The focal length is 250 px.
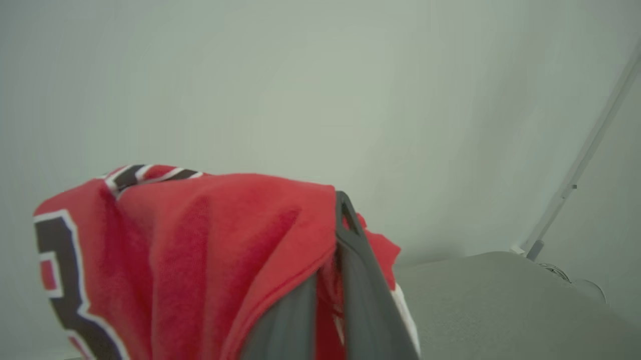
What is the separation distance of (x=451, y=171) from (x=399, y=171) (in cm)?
14.5

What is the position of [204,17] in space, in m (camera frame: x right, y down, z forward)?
(-0.139, -0.195, 0.290)

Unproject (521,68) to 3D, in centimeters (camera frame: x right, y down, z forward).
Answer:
(41.0, -22.5, 48.7)

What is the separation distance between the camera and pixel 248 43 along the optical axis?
321 millimetres

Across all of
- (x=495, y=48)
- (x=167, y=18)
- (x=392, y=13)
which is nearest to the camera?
(x=167, y=18)

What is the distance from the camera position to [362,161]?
45.6cm

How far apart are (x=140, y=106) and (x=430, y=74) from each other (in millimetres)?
437

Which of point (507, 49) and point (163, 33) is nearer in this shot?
point (163, 33)

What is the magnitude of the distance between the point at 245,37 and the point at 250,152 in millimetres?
161

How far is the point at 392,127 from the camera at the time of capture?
0.44 metres

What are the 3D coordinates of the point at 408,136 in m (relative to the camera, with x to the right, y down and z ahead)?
(0.163, -0.079, 0.455)

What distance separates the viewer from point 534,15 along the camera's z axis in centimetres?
44.8

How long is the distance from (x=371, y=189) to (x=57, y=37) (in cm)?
49.5

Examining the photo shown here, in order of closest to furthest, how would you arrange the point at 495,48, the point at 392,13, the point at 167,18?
1. the point at 167,18
2. the point at 392,13
3. the point at 495,48

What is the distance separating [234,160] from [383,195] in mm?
303

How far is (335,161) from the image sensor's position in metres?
0.44

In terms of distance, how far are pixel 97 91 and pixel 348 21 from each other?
1.109 ft

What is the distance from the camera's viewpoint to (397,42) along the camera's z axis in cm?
37.2

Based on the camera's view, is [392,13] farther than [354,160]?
No

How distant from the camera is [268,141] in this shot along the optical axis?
392mm

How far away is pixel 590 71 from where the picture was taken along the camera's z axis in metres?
0.58

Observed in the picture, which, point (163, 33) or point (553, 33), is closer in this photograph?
point (163, 33)

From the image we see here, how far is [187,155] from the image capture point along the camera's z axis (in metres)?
0.37
